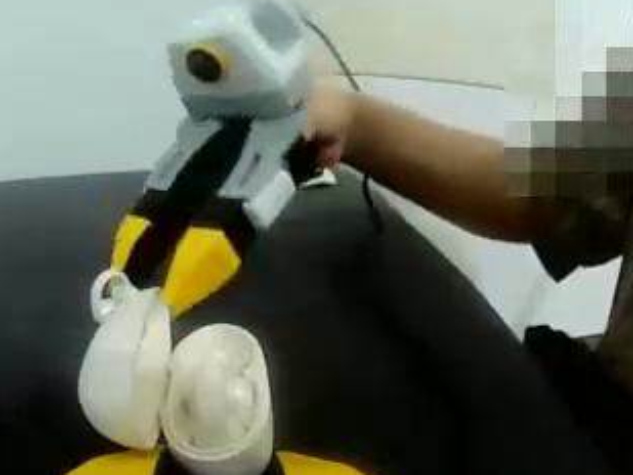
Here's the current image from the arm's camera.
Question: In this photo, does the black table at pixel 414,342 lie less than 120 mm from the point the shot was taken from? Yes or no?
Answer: no

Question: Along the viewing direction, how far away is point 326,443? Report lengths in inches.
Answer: 5.2 in

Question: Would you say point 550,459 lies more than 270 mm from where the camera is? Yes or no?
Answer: no

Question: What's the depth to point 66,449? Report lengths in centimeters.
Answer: 11.3 cm

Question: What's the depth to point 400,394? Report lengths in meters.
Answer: 0.158 m

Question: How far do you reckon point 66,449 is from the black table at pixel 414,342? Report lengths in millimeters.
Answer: 151 mm

